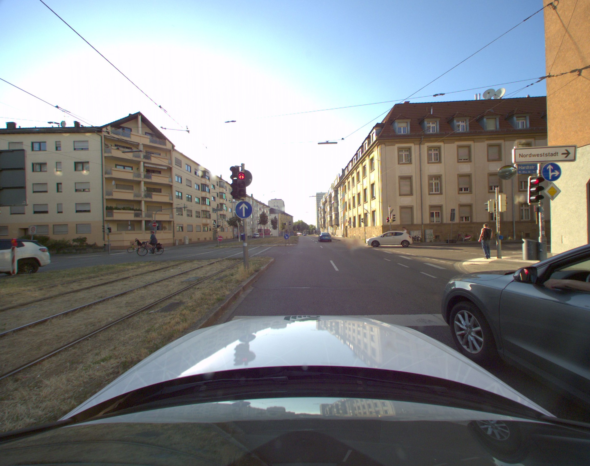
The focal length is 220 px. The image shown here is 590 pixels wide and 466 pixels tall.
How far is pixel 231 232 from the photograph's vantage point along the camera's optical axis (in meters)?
63.4

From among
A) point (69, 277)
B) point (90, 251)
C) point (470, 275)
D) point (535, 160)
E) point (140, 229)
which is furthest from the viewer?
point (140, 229)

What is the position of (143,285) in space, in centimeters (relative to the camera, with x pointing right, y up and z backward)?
(-441, -152, -626)

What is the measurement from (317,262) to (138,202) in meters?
33.2

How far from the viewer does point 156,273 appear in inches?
343

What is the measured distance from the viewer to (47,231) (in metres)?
29.6

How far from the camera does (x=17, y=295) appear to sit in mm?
5799

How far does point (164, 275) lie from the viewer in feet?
27.3

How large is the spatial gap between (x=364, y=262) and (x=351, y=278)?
3858 millimetres

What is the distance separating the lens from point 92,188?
2959 cm

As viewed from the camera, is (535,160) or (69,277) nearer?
(535,160)

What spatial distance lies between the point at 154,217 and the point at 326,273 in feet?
108

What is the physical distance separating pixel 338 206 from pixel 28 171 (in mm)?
48488

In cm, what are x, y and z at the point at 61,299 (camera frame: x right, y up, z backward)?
(-573, -161, -532)

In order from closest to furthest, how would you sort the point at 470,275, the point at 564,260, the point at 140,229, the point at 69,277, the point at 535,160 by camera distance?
1. the point at 564,260
2. the point at 470,275
3. the point at 535,160
4. the point at 69,277
5. the point at 140,229

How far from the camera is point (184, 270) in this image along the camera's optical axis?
9.14 metres

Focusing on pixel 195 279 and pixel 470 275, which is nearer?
pixel 470 275

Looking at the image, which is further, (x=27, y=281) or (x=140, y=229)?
(x=140, y=229)

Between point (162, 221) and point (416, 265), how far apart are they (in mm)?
36775

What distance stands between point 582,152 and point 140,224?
133 feet

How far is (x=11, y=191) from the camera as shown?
723 centimetres

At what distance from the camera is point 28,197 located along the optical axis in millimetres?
7181

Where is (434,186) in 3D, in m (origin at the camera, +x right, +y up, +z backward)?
(15.42, 5.13, -25.09)
